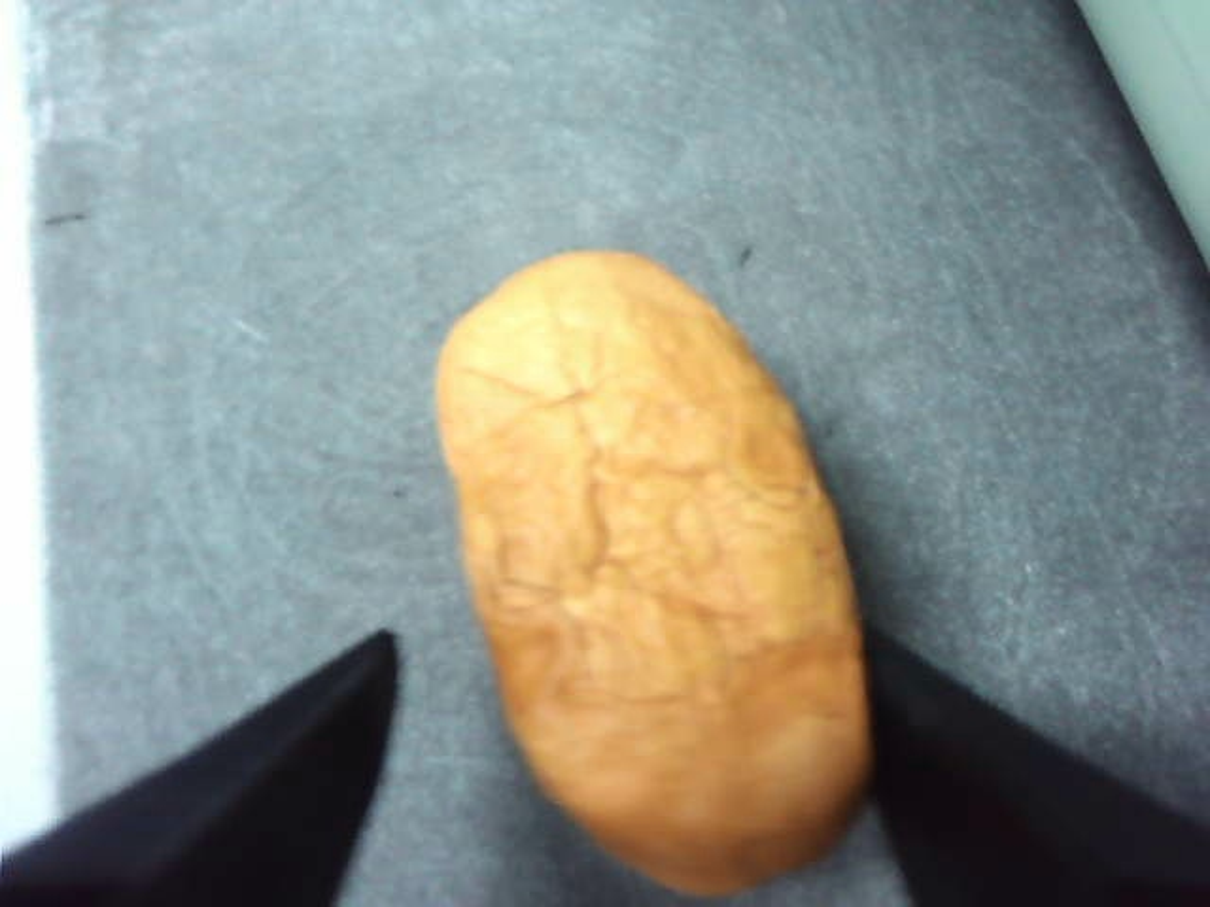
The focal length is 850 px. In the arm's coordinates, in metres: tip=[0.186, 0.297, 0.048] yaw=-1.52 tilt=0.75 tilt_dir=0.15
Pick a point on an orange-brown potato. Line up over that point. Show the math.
Orange-brown potato: at (653, 567)
Spot straight below the gripper: (626, 655)
Gap right in the picture ~ 0.004 m
Gap up in the picture ~ 0.007 m
Picture right, in the arm's axes = (cos(yaw), sin(yaw)) = (cos(-1.52), sin(-1.52)) = (0.051, -0.999)
Picture up, in the arm's axes = (-sin(yaw), cos(yaw)) = (0.999, 0.051)
Move = gap right * picture right + gap up * picture up = 0.004 * (0.051, -0.999) + 0.007 * (0.999, 0.051) = (0.007, -0.004) m
New position = tip + move = (0.186, 0.297) + (0.007, -0.004) = (0.193, 0.293) m
Length of the move = sqrt(0.007**2 + (-0.004)**2) = 0.008 m
Lined up before moving (within 0.02 m)? 0.008 < 0.02, so yes
